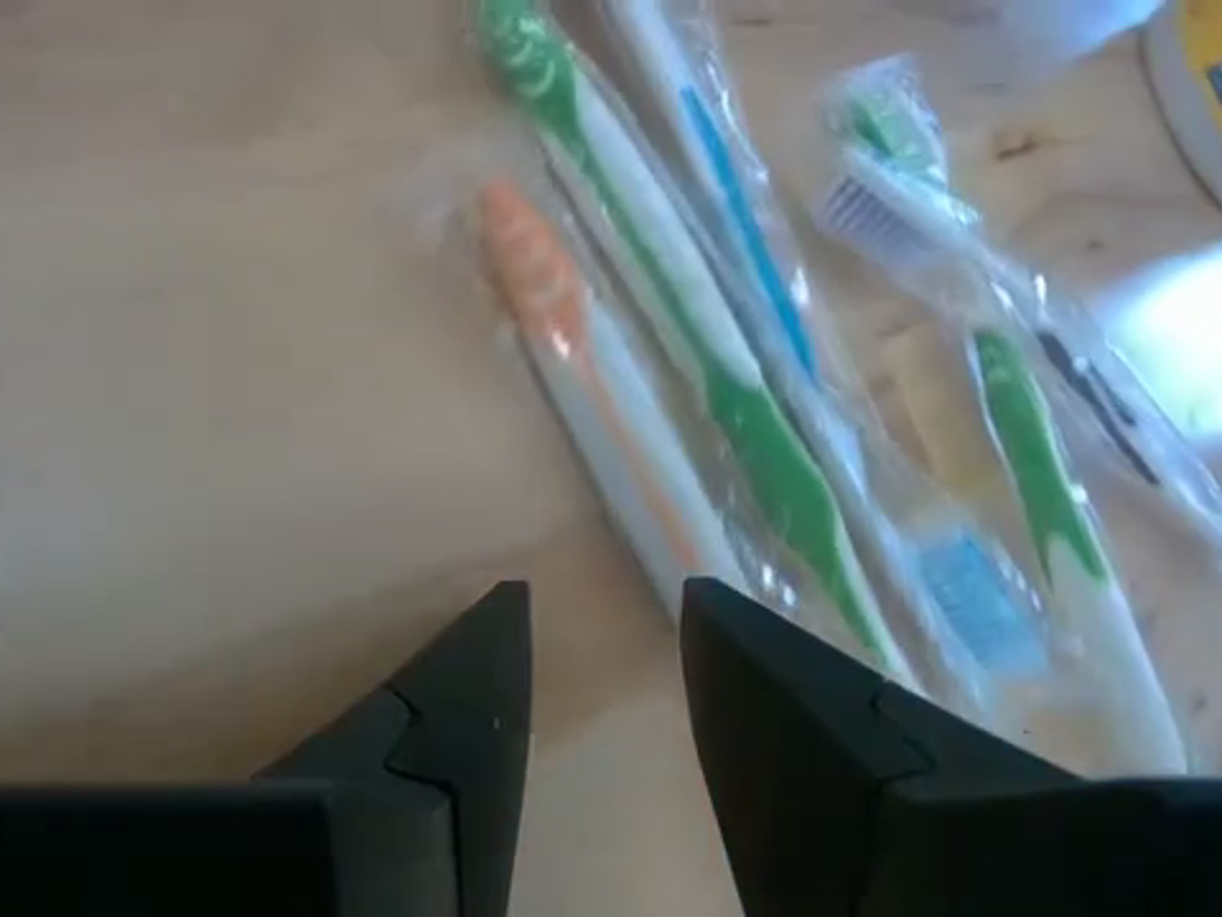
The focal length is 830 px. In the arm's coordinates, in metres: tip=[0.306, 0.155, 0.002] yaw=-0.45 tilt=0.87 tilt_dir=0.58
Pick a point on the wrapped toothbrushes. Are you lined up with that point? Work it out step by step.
Wrapped toothbrushes: pixel (742, 383)
Spot straight below the gripper: (560, 625)
Gap right in the image: about 0.033 m
Gap up in the image: about 0.045 m
Image right, in the arm's axes = (cos(yaw), sin(yaw)) = (cos(-0.45), sin(-0.45)) = (0.900, -0.435)
Image up, in the arm's axes = (-sin(yaw), cos(yaw)) = (0.435, 0.900)
Move = gap right * image right + gap up * image up = 0.033 * (0.900, -0.435) + 0.045 * (0.435, 0.900) = (0.049, 0.026) m
Target = tip + move = (0.306, 0.155) + (0.049, 0.026) = (0.355, 0.181) m
Length of the move = sqrt(0.049^2 + 0.026^2) = 0.055 m
Lined up (within 0.02 m)? 0.055 >= 0.02, so no
